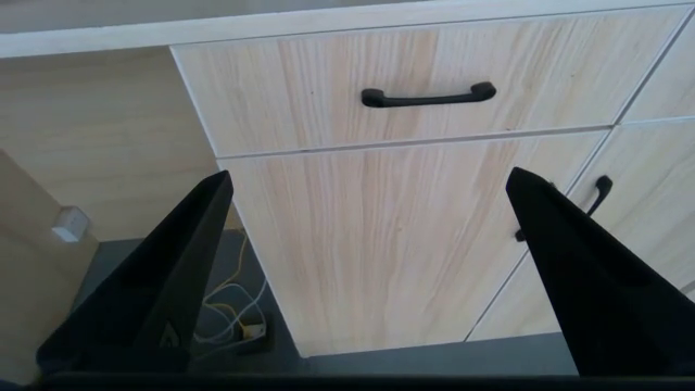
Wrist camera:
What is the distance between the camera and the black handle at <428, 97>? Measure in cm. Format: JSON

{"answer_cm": 33.0}

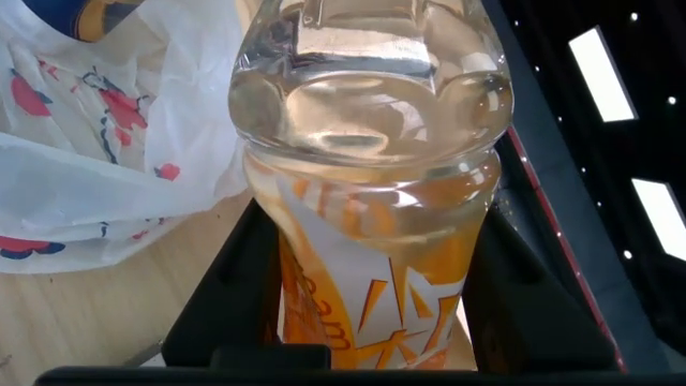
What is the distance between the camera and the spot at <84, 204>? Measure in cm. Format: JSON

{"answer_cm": 14.7}

